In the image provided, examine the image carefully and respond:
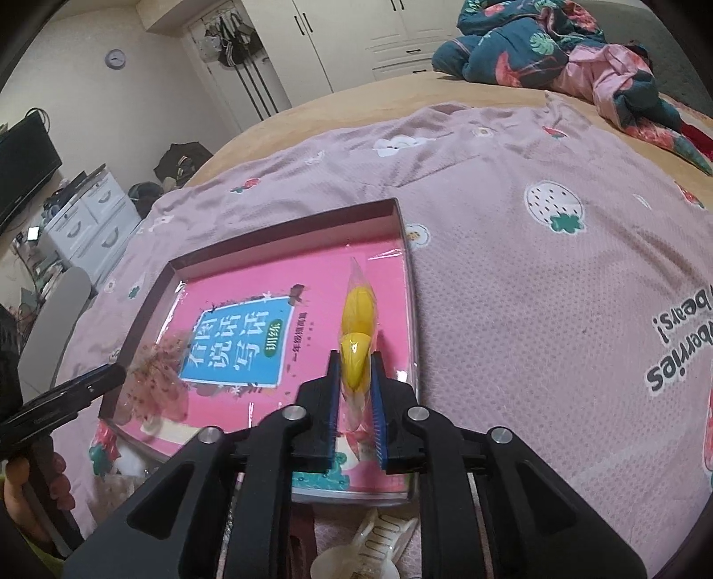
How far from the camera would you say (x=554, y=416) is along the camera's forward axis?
11.1 centimetres

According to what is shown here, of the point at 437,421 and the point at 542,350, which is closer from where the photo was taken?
the point at 437,421

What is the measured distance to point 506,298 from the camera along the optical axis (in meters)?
0.167

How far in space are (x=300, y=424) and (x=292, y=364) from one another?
12.7 cm

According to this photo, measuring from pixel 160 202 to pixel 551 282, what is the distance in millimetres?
887

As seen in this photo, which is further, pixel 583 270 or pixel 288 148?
pixel 288 148

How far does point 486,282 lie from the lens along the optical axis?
18.1 cm

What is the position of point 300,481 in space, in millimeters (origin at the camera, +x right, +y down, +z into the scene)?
(-33, 116, 136)

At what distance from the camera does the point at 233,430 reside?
170mm

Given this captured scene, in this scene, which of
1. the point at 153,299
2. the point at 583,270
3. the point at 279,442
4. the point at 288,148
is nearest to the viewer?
the point at 279,442

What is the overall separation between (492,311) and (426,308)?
47mm

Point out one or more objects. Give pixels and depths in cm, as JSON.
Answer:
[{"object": "pink book", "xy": [250, 312], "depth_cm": 24.0}]

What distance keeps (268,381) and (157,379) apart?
0.113m

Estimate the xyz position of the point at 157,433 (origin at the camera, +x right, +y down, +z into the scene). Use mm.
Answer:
(-183, 132, 181)

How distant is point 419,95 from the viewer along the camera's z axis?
27.15 inches

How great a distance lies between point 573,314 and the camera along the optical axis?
139 mm

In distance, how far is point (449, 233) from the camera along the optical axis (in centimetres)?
22.2

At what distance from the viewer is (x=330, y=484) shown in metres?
0.131
